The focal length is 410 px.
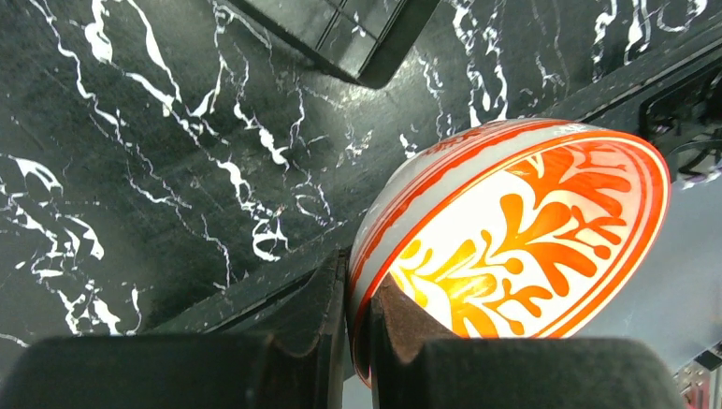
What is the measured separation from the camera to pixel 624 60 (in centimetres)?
37.7

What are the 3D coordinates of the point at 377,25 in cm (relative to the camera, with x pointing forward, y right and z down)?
(28.7, 1.2, -12.6)

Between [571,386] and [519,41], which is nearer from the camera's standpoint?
[571,386]

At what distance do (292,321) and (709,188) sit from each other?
0.611m

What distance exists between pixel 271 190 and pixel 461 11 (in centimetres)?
19.6

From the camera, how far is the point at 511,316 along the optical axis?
172 mm

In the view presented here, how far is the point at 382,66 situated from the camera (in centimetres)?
24.2

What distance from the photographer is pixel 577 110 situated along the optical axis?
0.382 meters

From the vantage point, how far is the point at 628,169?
0.127 metres

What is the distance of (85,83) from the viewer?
24.1 cm

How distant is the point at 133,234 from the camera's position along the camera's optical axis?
0.919 feet

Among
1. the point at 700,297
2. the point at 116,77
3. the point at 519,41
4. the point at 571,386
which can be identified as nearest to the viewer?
the point at 571,386

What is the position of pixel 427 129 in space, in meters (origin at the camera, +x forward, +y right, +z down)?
(0.331, 0.055, -0.061)

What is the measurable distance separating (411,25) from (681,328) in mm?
650

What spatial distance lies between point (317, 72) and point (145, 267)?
7.33 inches

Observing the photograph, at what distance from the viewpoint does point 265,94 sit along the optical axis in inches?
10.94

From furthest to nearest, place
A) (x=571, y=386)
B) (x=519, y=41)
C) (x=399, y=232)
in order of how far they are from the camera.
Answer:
(x=519, y=41) > (x=399, y=232) > (x=571, y=386)

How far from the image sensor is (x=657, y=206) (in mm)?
132

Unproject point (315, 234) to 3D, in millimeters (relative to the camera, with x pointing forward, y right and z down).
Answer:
(330, -37, 24)

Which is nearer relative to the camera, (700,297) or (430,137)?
(430,137)

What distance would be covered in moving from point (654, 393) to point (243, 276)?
12.44 inches

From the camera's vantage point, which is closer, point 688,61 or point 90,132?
point 90,132

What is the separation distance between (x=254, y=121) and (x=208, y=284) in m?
0.131
